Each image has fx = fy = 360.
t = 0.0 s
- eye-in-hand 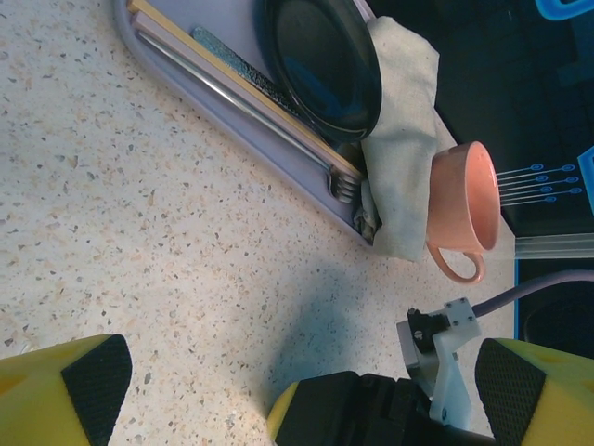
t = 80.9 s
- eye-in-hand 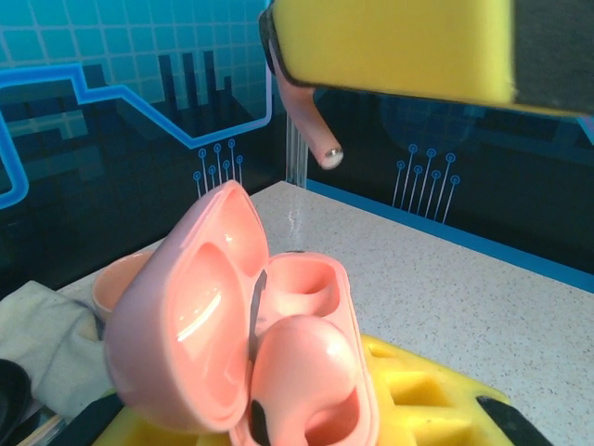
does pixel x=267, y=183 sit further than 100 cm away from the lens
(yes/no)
no
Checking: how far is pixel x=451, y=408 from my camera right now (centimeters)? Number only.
5.7
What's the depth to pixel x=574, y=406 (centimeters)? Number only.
38.5
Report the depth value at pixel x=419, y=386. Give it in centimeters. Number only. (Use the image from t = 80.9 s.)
6.5
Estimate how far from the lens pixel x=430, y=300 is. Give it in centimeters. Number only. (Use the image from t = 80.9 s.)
52.3
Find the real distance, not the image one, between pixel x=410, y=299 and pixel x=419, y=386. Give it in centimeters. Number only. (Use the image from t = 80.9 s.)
48.8
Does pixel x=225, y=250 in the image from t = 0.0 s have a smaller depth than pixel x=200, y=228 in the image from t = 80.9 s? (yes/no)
no
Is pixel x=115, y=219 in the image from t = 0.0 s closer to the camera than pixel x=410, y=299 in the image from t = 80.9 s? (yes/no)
yes
